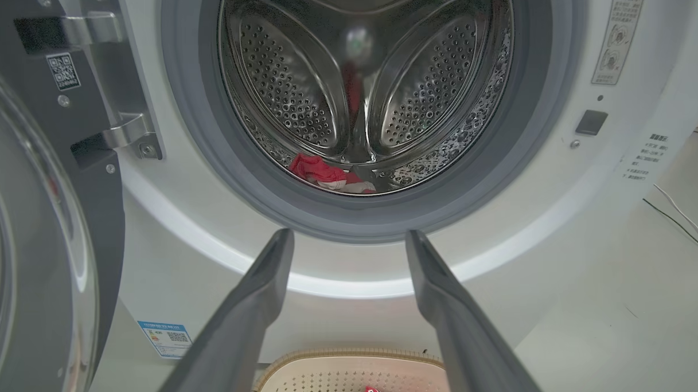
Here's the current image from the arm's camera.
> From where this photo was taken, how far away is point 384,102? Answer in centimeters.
approx. 55.9 centimeters
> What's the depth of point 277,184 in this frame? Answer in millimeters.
approx. 298 millimeters
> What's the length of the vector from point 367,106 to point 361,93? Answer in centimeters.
approx. 2.9 centimeters
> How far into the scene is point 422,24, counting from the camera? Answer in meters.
approx. 0.482 meters
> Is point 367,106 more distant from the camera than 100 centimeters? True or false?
false
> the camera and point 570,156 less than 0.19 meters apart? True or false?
false
